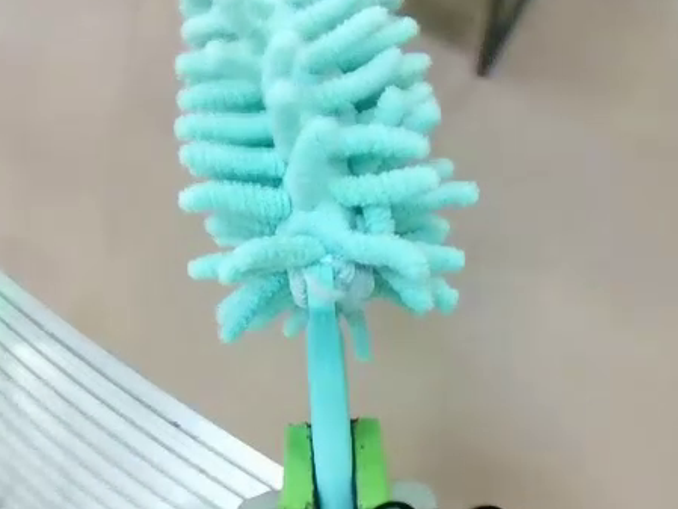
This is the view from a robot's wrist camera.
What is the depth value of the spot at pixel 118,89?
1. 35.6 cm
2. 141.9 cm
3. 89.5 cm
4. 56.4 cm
4

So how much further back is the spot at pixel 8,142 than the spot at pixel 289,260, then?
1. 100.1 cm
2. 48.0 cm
2

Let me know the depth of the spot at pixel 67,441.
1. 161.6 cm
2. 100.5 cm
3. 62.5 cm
3

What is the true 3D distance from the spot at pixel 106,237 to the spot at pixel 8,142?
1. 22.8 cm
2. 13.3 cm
1

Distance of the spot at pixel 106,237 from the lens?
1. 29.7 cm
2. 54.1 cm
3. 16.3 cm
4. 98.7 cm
2

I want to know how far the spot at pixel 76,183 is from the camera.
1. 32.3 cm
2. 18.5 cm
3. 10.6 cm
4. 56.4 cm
4

